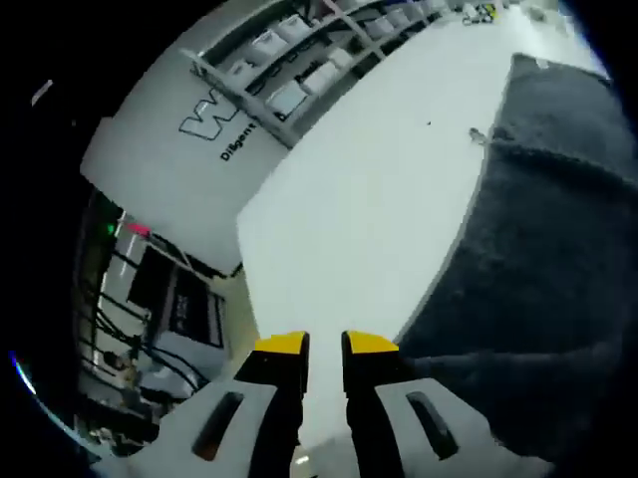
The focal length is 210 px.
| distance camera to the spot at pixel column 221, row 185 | 2.145 m. |
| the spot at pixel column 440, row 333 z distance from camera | 0.160 m. |
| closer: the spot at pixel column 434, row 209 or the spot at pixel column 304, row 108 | The spot at pixel column 434, row 209. |
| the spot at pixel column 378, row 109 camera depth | 0.486 m. |
